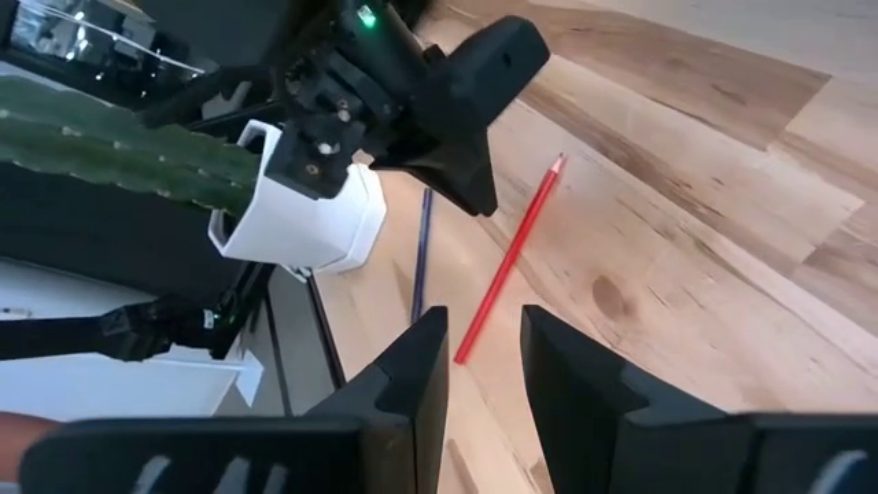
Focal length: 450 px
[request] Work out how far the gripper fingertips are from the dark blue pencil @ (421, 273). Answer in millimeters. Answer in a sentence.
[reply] From the fingertips, the distance to the dark blue pencil @ (421, 273) comes to 301 millimeters.
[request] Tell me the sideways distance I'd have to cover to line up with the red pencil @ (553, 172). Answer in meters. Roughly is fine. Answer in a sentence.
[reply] The TCP must translate sideways to align with the red pencil @ (553, 172), by 0.07 meters to the right.
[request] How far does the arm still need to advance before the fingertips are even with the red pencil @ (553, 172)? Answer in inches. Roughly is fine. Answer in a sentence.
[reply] To be level with the red pencil @ (553, 172), the gripper must still advance 9 inches.
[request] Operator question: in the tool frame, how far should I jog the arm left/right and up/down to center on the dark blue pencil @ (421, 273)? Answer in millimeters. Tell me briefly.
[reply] Move 34 millimeters to the left and 110 millimeters down.
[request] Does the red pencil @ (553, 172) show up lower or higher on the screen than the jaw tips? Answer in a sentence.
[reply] In the picture, the red pencil @ (553, 172) appears higher than the jaw tips.
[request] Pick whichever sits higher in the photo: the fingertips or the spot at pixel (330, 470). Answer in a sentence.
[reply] The fingertips are higher in the photo.
